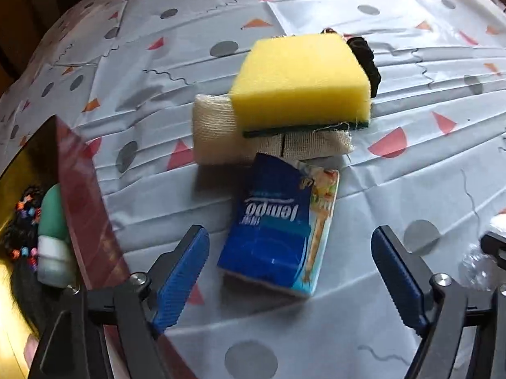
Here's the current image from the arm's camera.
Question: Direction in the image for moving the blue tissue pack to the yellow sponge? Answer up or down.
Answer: up

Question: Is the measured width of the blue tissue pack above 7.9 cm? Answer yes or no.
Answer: no

